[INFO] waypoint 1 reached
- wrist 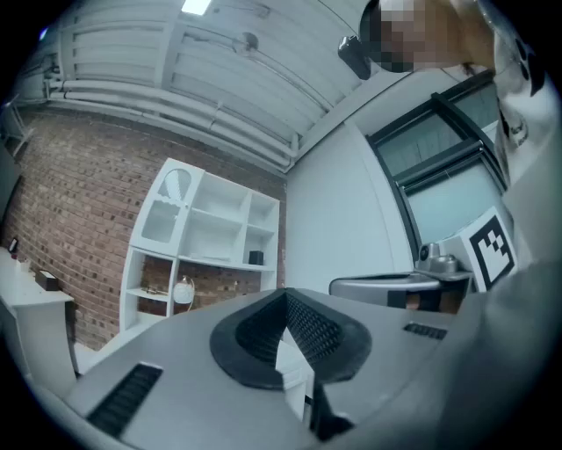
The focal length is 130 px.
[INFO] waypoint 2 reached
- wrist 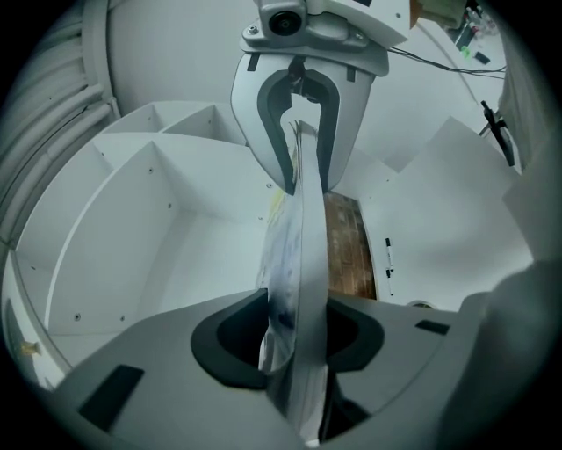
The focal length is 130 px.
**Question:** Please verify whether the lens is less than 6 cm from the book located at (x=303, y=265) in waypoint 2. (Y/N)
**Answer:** N

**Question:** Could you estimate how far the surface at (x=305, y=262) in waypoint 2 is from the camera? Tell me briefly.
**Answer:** About 8 cm from the camera.

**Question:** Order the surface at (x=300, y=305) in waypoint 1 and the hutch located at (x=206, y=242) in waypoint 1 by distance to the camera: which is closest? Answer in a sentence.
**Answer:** The closer one is the surface at (x=300, y=305) in waypoint 1.

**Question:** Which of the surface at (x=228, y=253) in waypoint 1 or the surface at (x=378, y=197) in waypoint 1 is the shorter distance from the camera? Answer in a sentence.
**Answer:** It's the surface at (x=378, y=197) in waypoint 1.

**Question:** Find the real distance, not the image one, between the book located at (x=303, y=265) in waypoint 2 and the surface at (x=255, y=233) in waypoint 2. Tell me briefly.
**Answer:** Close to 33 cm.

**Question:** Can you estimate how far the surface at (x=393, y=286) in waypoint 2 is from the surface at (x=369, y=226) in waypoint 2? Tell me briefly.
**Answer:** Best guess: 28 cm.

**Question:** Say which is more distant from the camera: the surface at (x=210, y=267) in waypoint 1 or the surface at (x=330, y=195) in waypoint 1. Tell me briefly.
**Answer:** Looks like the surface at (x=330, y=195) in waypoint 1.

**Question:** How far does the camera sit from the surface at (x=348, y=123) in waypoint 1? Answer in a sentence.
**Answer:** It's about 109 cm away.

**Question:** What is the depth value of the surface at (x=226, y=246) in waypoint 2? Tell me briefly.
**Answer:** Around 36 cm.

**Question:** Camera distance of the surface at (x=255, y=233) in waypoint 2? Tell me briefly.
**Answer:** Around 40 cm.

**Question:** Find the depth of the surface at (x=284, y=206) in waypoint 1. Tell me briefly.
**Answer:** Looks like 170 cm.

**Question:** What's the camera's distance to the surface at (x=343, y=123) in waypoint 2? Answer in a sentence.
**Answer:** It's 7 cm away.

